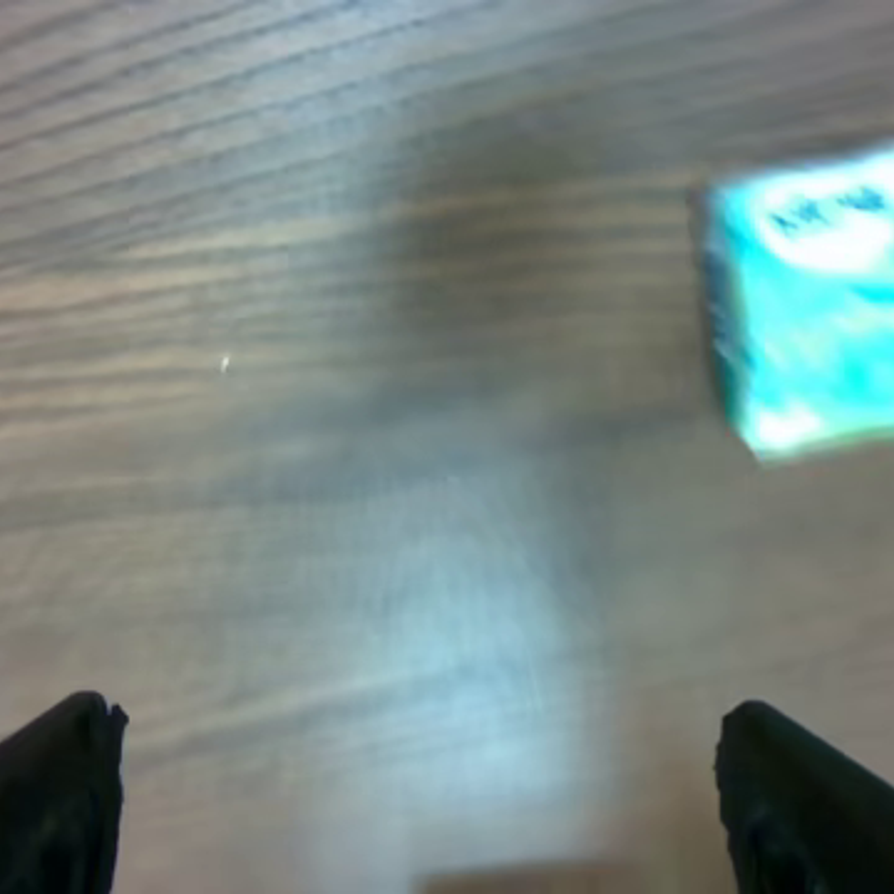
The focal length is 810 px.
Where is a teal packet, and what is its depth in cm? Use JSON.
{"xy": [825, 227], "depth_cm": 19.9}
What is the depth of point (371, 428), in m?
0.254
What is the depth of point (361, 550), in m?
0.273
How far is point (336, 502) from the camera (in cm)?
26.5
